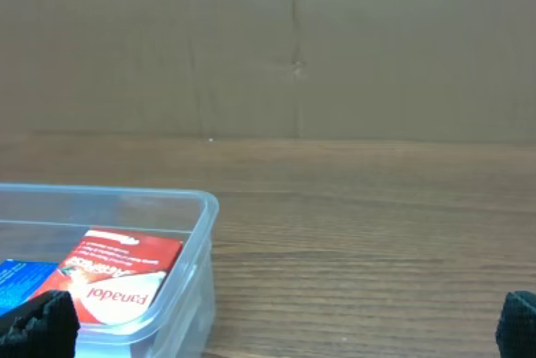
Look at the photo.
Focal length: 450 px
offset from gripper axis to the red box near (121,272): left 0.104m; down 0.118m
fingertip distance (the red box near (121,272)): 0.222m
